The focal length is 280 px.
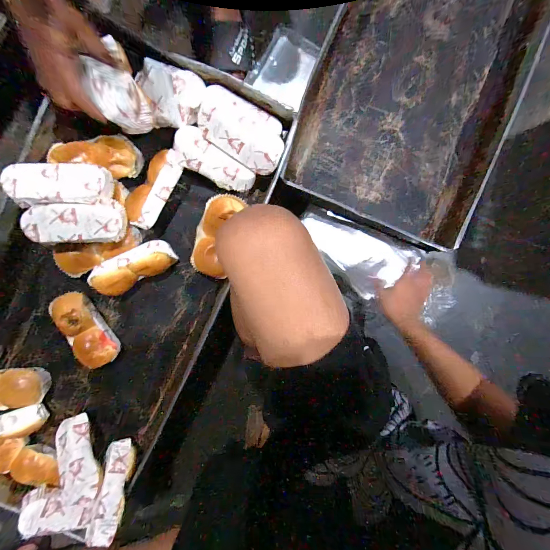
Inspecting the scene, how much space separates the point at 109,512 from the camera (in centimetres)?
47.3

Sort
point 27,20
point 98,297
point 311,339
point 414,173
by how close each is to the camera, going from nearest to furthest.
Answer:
point 311,339 < point 27,20 < point 98,297 < point 414,173

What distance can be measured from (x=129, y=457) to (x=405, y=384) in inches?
20.23

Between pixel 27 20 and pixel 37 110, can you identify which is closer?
pixel 27 20

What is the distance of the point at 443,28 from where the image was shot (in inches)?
25.01

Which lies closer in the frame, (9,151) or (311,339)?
(311,339)

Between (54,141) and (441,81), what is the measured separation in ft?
2.569

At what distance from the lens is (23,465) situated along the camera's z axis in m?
0.529

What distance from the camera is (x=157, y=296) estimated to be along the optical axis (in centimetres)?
55.3

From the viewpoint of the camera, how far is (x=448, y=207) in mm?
620

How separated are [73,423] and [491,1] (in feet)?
4.176

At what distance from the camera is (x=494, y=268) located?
70.4 centimetres

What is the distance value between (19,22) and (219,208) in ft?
1.070

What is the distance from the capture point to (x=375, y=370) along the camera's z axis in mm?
470

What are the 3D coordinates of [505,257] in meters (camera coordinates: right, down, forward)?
(0.556, -0.041, 0.681)

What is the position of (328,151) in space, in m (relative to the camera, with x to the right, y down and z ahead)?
(0.114, -0.265, 0.604)

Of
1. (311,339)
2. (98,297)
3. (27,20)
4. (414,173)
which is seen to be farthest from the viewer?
(414,173)

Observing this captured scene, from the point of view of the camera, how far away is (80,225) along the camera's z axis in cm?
44.6

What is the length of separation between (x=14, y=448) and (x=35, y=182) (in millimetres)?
513

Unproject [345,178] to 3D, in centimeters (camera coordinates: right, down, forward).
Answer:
(15.1, -20.7, 60.8)

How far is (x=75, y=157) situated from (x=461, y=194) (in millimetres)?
755

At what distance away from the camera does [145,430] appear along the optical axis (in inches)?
21.71

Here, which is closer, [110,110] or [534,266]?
[110,110]
